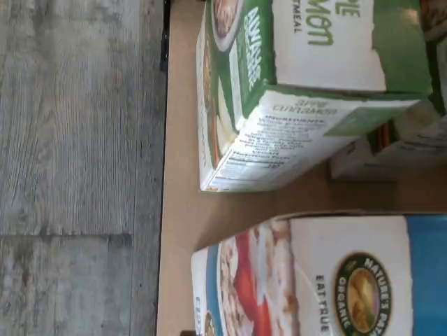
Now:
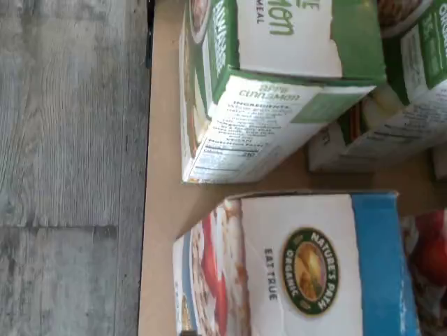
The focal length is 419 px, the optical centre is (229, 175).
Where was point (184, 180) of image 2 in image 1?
[202, 189]
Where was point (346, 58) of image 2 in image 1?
[389, 70]
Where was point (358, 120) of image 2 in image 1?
[387, 129]
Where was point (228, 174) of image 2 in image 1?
[248, 184]
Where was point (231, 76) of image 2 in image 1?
[266, 91]
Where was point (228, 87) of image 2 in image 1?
[262, 102]
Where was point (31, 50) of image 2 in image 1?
[44, 54]
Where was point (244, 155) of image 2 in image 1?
[269, 166]
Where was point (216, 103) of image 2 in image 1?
[246, 117]
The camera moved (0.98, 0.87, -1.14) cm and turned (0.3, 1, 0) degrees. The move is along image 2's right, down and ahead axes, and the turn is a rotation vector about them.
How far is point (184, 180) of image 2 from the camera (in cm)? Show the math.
Same point in image 1: (202, 189)
Lens distortion: small
Without the rotation = (202, 189) rotated by (-0.3, -1, 0) degrees = (195, 191)
Shift in x = 195 - 184 = 11 px
Pixels from centre = 195 - 229 = -34 px
Depth = (focal length * move right - pixels from centre * move ahead) / shift = (419 * 0.98 - (-34) * (-1.14)) / 11 = (410.62 - 38.76) / 11 = 371.86 / 11 = 33.8 cm
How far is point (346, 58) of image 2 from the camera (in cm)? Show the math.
Same point in image 1: (389, 70)
Lens distortion: small
Without the rotation = (389, 70) rotated by (-0.3, -1, 0) degrees = (380, 73)
Shift in x = 380 - 346 = 34 px
Pixels from centre = 380 - 229 = 151 px
Depth = (focal length * move right - pixels from centre * move ahead) / shift = (419 * 0.98 - 151 * (-1.14)) / 34 = (410.62 - (-172.14)) / 34 = 582.76 / 34 = 17.1 cm
